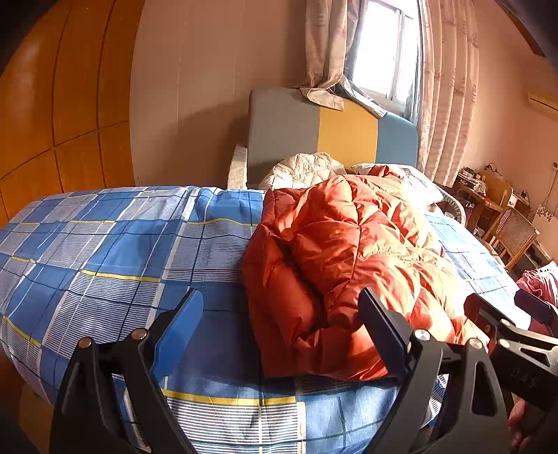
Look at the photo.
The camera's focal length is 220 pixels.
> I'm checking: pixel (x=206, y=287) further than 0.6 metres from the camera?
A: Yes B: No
B
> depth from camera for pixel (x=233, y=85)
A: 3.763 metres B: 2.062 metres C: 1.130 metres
C
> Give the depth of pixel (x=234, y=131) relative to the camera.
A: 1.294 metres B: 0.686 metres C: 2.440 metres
A
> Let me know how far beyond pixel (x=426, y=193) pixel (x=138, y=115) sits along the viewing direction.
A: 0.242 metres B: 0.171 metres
A
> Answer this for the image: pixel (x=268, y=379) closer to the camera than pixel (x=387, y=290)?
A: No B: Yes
A
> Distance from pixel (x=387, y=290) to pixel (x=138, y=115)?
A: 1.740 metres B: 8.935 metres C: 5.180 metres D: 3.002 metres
A
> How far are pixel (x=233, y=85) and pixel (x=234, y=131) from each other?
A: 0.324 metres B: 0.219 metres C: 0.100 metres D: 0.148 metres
A
